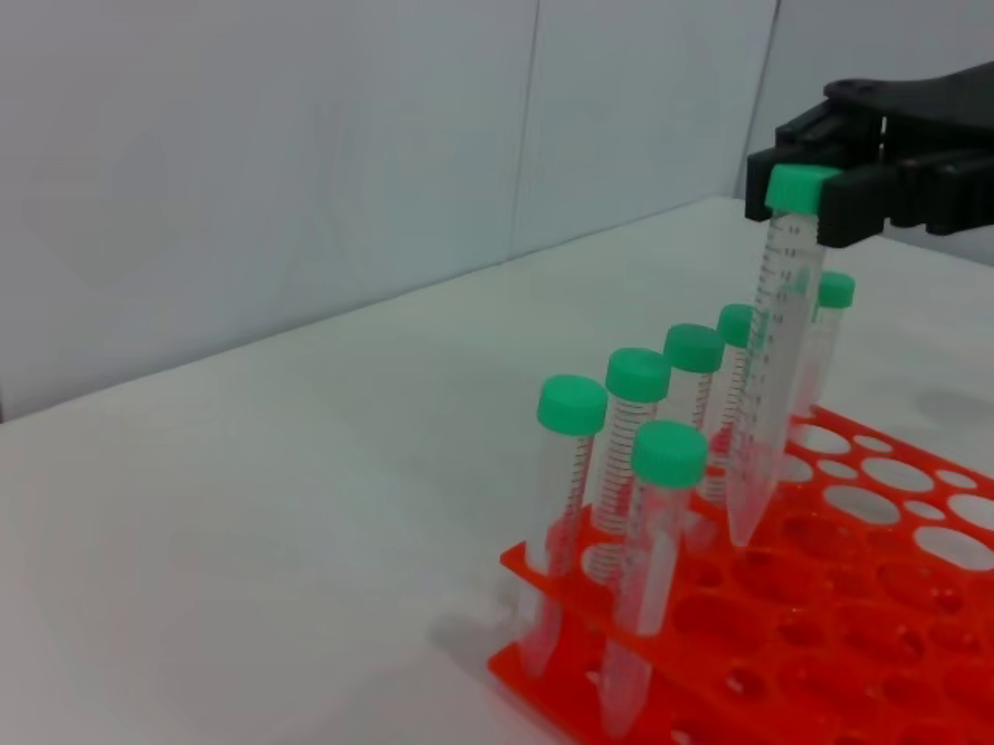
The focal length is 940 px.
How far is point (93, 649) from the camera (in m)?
0.33
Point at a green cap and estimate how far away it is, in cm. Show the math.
Position in the image: (671, 449)
Endpoints: (633, 448), (705, 460)
Apparent size = √((705 - 633)² + (460 - 448)²) = 73 px
Real size ≈ 2.0 cm
Distance from the camera = focal length × real size / apparent size = 940 × 2.0 / 73 = 25.8 cm
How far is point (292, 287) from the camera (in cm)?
57.2
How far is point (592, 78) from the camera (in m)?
0.73
